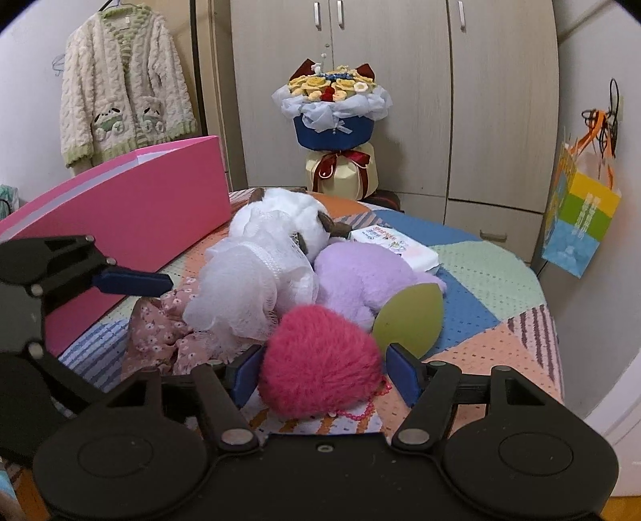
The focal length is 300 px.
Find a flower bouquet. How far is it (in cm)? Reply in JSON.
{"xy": [337, 132], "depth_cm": 62.0}
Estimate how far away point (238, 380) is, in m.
0.102
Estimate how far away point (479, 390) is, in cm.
8.1
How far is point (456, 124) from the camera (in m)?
0.716
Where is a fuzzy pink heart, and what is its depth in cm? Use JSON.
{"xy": [321, 373], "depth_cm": 13.0}
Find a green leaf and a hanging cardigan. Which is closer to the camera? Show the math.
Green leaf: at (409, 317), depth ≈ 16.3 cm
Hanging cardigan: at (124, 92), depth ≈ 72.0 cm
Comparison: 16.3 < 72.0
Answer: green leaf
